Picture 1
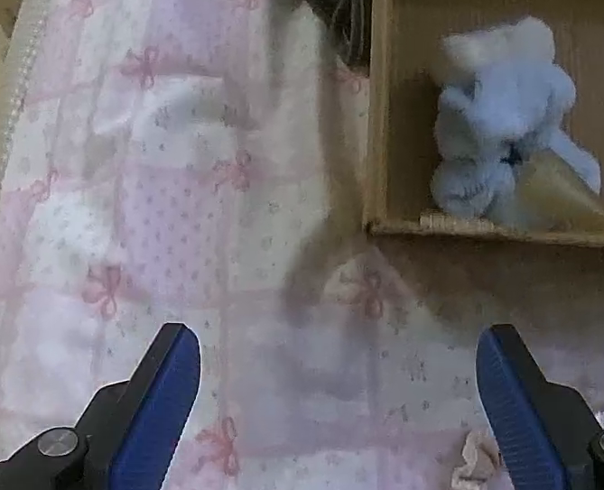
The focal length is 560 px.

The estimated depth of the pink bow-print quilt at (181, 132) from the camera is 283 millimeters.
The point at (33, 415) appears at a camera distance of 228 millimeters.
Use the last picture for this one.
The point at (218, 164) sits 278 millimeters from the camera.
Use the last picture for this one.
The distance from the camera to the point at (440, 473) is 216 millimeters.
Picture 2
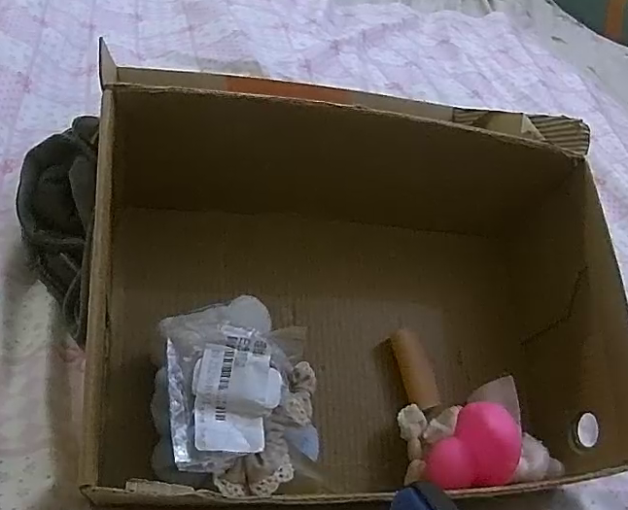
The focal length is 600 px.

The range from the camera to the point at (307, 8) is 888 millimeters.
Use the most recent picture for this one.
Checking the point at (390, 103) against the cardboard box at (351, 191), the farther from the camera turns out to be the point at (390, 103).
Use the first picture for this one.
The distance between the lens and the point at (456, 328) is 239 millimeters.
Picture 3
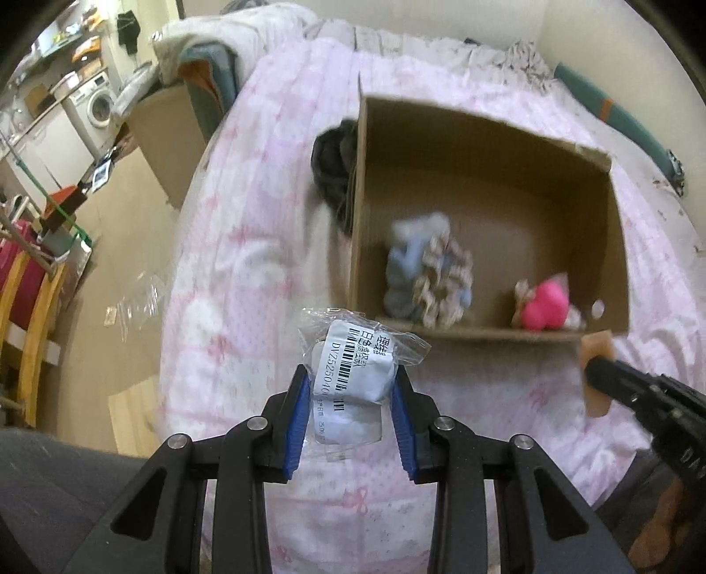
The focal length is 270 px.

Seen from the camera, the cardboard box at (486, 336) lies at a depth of 166 millimeters.
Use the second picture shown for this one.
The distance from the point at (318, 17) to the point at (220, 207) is 600 millimeters.
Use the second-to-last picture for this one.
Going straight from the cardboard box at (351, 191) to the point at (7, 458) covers 247 millimeters.
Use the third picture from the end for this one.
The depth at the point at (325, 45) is 310 millimeters.
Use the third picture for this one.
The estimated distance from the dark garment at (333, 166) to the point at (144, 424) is 718 millimeters.
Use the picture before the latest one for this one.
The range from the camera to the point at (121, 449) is 281 millimeters.
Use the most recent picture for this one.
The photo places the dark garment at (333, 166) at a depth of 303 millimeters.
